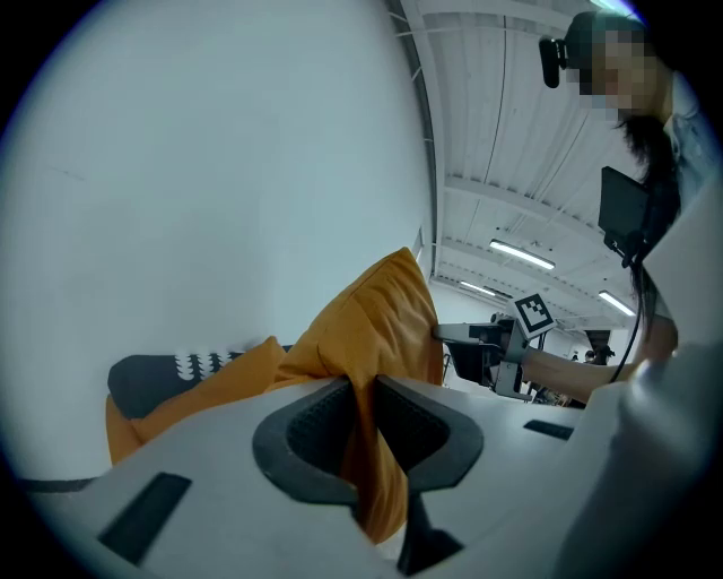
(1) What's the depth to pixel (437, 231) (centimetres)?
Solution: Roughly 311.2cm from the viewpoint.
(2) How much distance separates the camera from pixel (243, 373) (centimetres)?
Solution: Roughly 39.5cm.
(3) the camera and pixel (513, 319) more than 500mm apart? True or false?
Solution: false
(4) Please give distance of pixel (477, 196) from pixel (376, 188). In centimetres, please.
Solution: The distance is about 166.3cm.
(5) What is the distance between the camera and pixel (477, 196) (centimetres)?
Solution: It's roughly 176.4cm from the lens.
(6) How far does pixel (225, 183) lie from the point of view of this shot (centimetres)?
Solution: Depth: 32.9cm.
